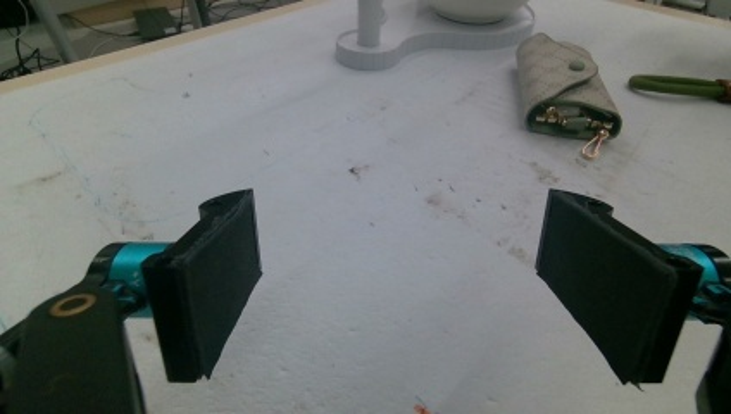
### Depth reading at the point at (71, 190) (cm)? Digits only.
20.8

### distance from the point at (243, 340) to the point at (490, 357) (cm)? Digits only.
9.9

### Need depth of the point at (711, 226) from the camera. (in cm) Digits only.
20.4

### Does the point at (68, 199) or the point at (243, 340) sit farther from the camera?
point at (68, 199)

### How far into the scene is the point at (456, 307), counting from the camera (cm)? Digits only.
16.4

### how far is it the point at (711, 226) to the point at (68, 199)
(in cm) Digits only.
35.4

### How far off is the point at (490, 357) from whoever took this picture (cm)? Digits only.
14.8

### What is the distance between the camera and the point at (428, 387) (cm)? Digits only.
14.0

